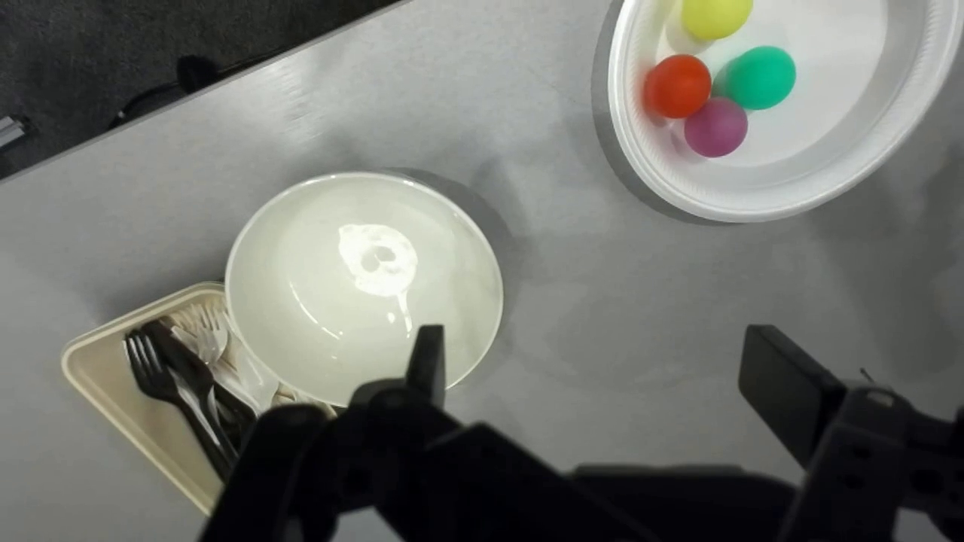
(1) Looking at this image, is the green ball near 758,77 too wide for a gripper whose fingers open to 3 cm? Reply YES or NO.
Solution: YES
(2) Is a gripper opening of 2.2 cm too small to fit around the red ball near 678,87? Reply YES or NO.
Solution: YES
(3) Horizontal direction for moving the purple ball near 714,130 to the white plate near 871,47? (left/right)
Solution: right
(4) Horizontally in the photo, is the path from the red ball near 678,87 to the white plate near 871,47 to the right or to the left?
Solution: right
